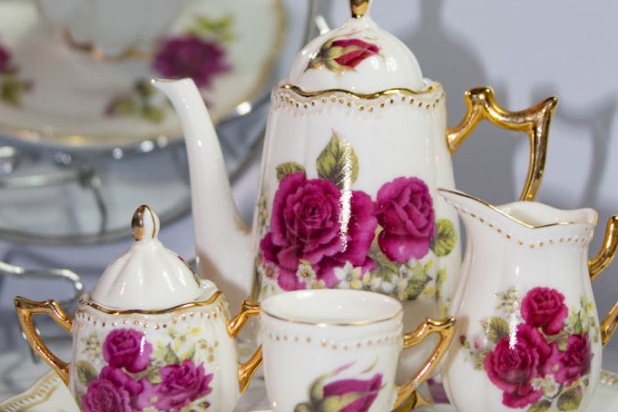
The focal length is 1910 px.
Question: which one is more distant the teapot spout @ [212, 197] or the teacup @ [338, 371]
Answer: The teapot spout

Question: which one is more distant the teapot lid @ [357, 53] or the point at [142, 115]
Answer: The point at [142, 115]

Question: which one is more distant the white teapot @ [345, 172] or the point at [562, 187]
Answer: The point at [562, 187]

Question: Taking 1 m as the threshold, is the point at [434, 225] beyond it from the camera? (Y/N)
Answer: N

